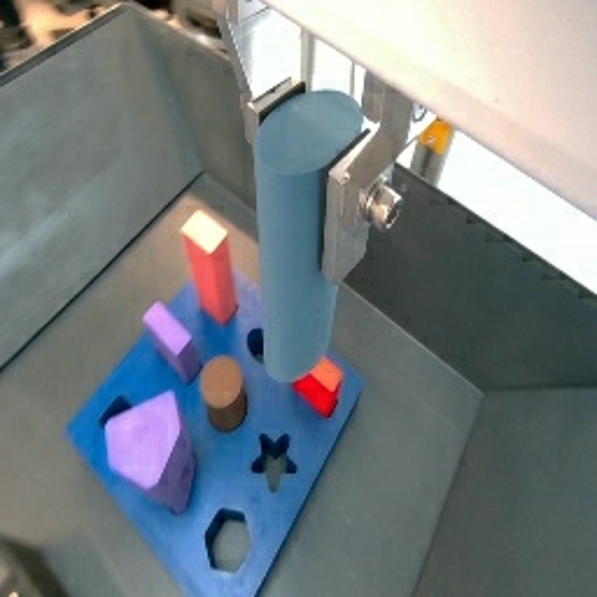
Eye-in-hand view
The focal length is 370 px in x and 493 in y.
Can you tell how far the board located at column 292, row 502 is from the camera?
About 34.9 cm.
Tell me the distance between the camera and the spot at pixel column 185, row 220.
55.9 cm or so.
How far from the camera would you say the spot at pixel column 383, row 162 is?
It's roughly 10.6 cm from the lens.
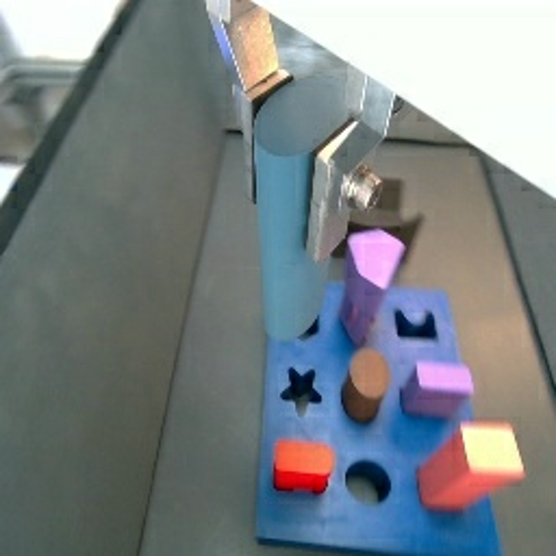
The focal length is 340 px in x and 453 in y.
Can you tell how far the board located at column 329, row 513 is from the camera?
About 32.7 cm.
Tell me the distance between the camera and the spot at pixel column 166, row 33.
60.1 cm or so.
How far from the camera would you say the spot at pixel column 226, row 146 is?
It's roughly 66.0 cm from the lens.
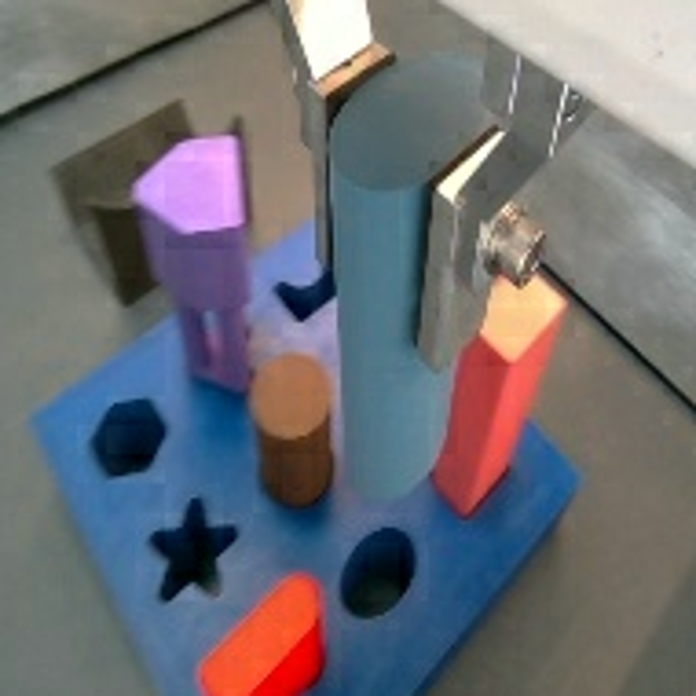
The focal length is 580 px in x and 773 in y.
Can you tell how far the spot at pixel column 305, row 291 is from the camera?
About 39.1 cm.
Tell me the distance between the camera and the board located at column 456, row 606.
28.4 cm or so.
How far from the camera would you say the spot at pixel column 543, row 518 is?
It's roughly 30.9 cm from the lens.
